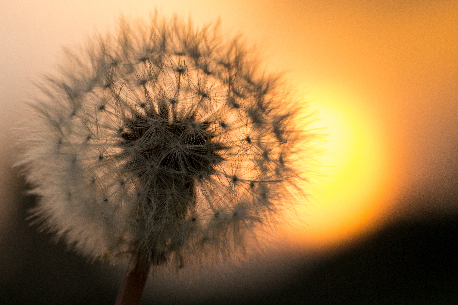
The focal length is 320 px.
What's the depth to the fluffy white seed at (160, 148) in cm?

It's roughly 4.7 centimetres from the lens.

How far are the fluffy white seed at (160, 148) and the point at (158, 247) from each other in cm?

I'd say 1.5 centimetres.

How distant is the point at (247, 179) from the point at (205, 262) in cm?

Looks like 1.5 centimetres.

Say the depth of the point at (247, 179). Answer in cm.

4.9 centimetres, roughly.

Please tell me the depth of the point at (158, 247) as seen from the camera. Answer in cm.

4.8 centimetres.

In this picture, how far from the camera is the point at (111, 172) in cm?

4.8 centimetres.

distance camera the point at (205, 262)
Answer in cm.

5.0 centimetres from the camera.

